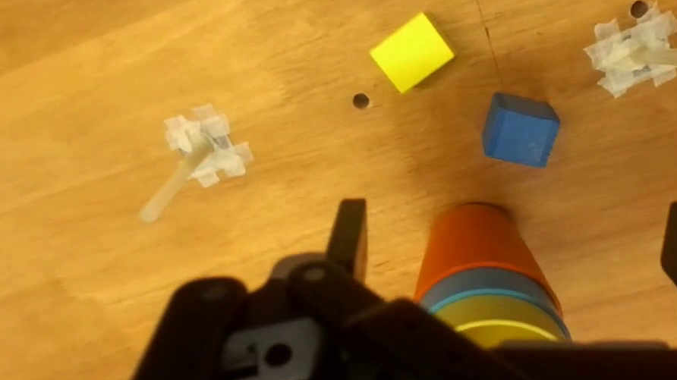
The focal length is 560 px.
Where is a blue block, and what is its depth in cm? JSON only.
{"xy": [521, 130], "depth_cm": 29.7}
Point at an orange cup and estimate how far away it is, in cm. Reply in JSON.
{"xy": [479, 245], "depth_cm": 28.3}
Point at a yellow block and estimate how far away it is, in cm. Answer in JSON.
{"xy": [411, 52], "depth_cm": 28.5}
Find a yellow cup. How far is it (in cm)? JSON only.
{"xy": [505, 321], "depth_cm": 22.0}
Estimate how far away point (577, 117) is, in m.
0.33
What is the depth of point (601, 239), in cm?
35.5
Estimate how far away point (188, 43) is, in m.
0.32
